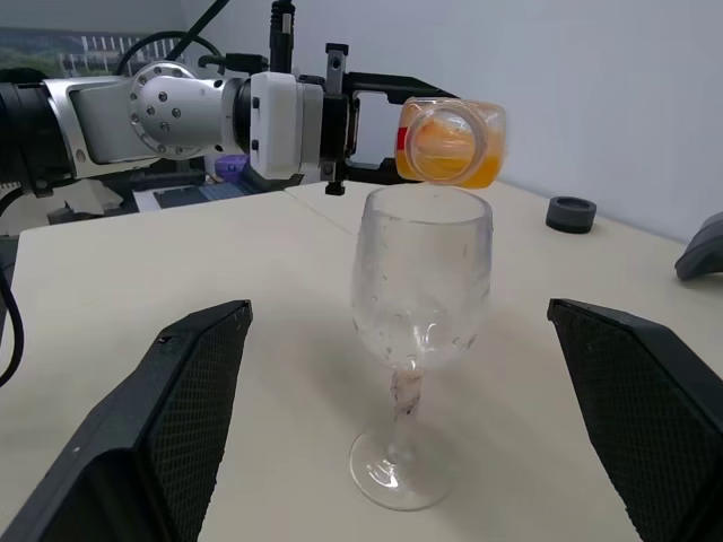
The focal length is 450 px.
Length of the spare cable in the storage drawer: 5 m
Input: How distant is the drink near (451, 146) from the spot at (404, 143)?
Output: ~2.3 centimetres
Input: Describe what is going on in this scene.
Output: A robot arm reaches in from the left and holds a clear container of orange liquid tipped on its side by the rim of a stemmed glass. The glass stands on a pale table between two black gripper fingers in the foreground. A plain light wall is behind the table, with some clutter in the background on the left.
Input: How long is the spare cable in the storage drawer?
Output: 5 m
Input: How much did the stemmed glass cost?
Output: The photo can't tell me that.
